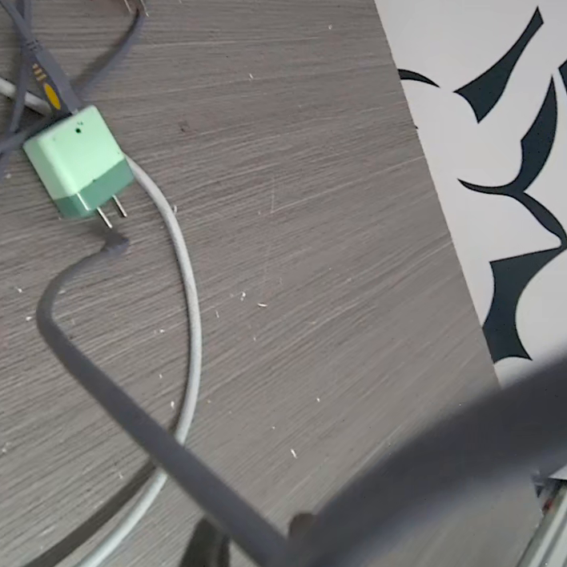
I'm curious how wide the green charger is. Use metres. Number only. 0.044
